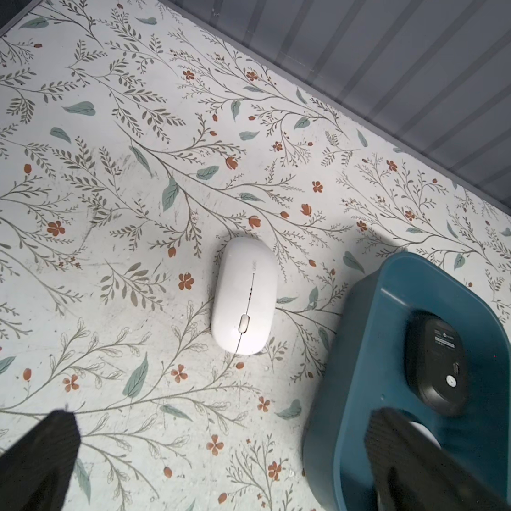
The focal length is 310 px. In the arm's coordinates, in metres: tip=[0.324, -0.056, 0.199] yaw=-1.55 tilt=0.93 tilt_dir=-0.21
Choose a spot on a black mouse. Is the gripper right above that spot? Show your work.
Black mouse: at (438, 364)
Spot straight below the gripper: (152, 407)
Gap right in the image ≈ 0.281 m
Gap up in the image ≈ 0.036 m
Image right, in the arm's axes = (cos(yaw), sin(yaw)) = (cos(-1.55), sin(-1.55)) = (0.021, -1.000)
Image up, in the arm's axes = (-sin(yaw), cos(yaw)) = (1.000, 0.021)
Move = gap right · image right + gap up · image up = 0.281 · (0.021, -1.000) + 0.036 · (1.000, 0.021) = (0.042, -0.280) m
Target = tip + move = (0.324, -0.056) + (0.042, -0.280) = (0.366, -0.336) m
Distance to move = √(0.042² + (-0.280)²) = 0.283 m
Lined up (within 0.02 m)? 0.283 ≥ 0.02, so no
